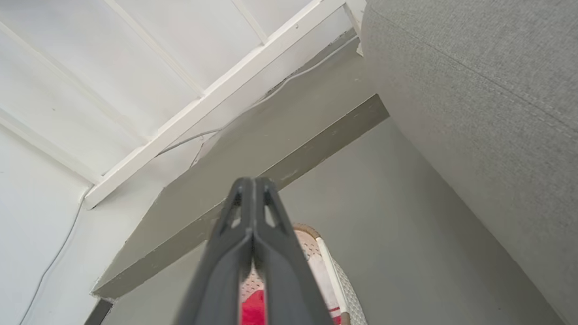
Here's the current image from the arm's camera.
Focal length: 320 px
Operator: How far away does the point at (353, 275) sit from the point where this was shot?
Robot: 55.2 cm
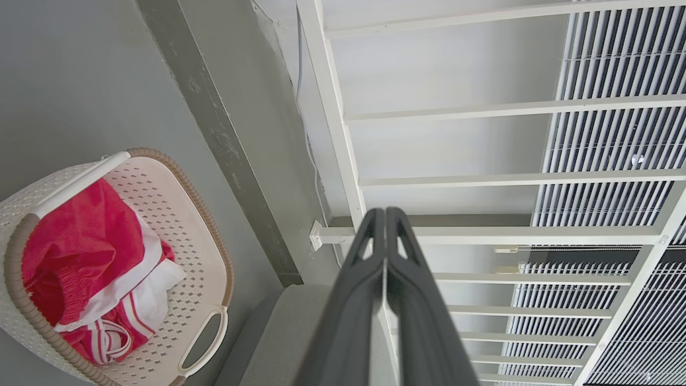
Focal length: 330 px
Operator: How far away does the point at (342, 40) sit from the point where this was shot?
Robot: 88.5 cm
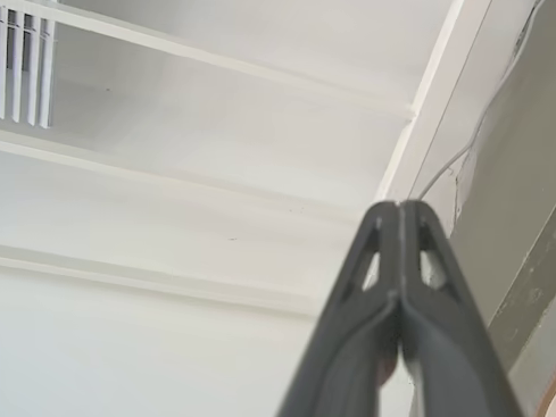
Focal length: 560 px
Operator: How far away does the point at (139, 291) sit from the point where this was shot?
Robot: 97.1 cm
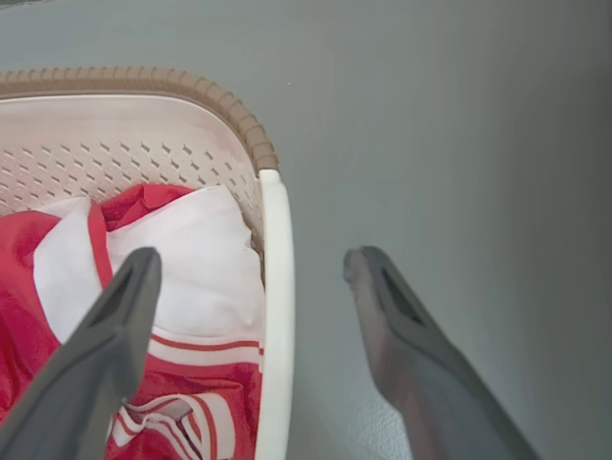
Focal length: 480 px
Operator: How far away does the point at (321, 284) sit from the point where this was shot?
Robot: 30.5 cm
